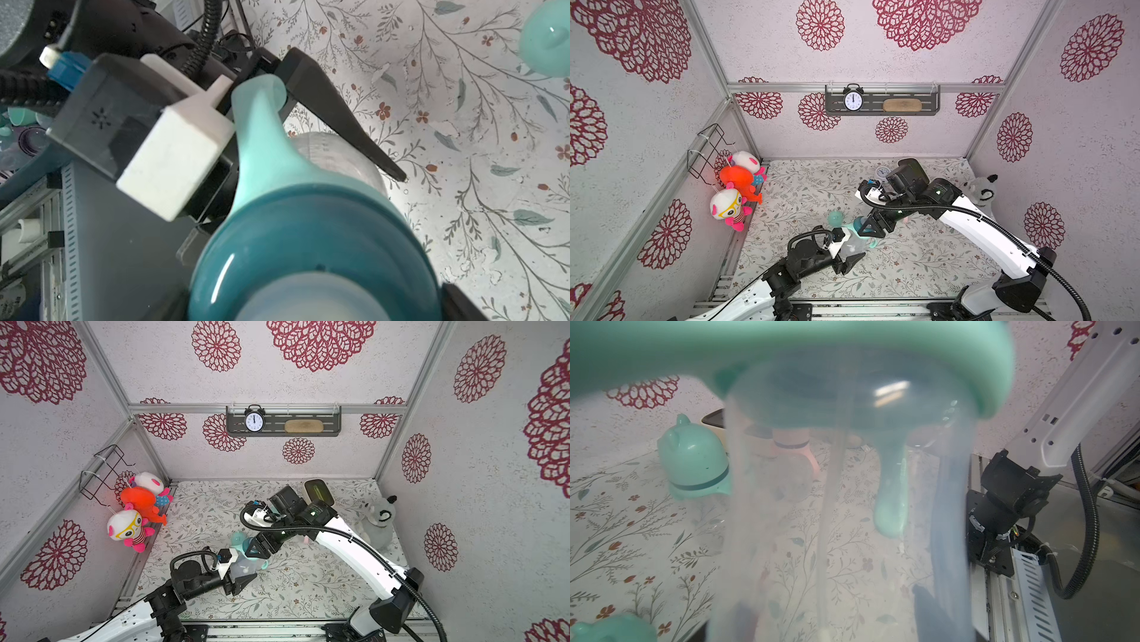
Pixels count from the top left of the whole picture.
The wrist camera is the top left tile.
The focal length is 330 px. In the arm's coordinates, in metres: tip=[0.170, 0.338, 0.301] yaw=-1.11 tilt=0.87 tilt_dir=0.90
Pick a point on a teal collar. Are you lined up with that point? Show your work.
Teal collar: pixel (305, 231)
Spot straight below the gripper: (315, 305)
Offset right in the picture ≈ 0.010 m (measured parallel to the ground, though from here the point appears left of the landing spot)
Offset up in the picture ≈ 0.020 m
Picture right, in the arm's axes = (cos(yaw), sin(yaw)) = (cos(-1.11), sin(-1.11)) = (0.445, -0.896)
Picture up, in the arm's axes = (-sin(yaw), cos(yaw)) = (0.896, 0.445)
Move = offset right × picture right + offset up × picture up = 0.010 × (0.445, -0.896) + 0.020 × (0.896, 0.445) = (0.022, 0.000) m
Target = tip + move = (0.170, 0.338) + (0.022, 0.000) = (0.192, 0.338) m
Distance to move = √(0.022² + 0.000²) = 0.022 m
Lined up (within 0.02 m)? 0.022 ≥ 0.02, so no
